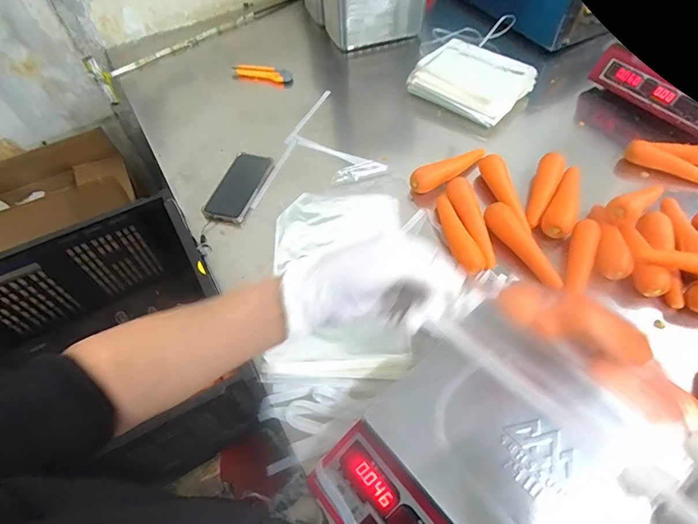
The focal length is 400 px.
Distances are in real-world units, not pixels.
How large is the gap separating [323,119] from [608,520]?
81.2cm

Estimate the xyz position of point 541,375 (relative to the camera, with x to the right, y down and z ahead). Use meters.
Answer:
(0.215, 0.126, 0.447)

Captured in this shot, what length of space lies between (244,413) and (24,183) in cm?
108.9

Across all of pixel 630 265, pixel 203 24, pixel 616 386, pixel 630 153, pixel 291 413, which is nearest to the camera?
pixel 616 386

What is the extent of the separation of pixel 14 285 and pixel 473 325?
75.8cm

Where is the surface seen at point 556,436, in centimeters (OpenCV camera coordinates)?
(21.3, 17.9, 41.2)

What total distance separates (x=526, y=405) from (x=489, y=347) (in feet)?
0.23

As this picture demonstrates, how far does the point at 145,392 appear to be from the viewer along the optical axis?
323mm

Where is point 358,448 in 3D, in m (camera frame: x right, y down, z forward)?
(0.011, 0.207, 0.447)

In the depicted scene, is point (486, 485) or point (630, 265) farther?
point (630, 265)

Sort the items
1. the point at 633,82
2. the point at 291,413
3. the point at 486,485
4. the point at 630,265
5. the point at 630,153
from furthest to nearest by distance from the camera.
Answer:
the point at 633,82
the point at 630,153
the point at 630,265
the point at 291,413
the point at 486,485

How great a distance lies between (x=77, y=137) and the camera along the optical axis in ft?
3.77

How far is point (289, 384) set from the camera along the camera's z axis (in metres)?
0.55

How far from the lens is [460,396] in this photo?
436 mm

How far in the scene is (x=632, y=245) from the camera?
0.61m

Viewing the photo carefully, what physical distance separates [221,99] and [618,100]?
0.91m

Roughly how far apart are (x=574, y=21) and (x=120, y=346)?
3.761ft

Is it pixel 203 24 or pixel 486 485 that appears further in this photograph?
pixel 203 24

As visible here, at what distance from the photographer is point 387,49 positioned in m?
1.05

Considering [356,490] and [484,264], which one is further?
[484,264]

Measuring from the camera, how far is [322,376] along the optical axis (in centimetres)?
55.4

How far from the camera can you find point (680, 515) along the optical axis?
218mm

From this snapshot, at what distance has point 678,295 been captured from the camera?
0.60m
